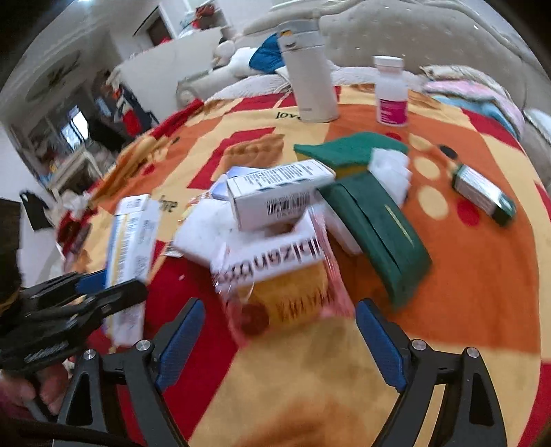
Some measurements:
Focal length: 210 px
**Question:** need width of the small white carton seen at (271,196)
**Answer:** 4.0 centimeters

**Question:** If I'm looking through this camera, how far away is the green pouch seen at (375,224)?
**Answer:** 11.8 centimeters

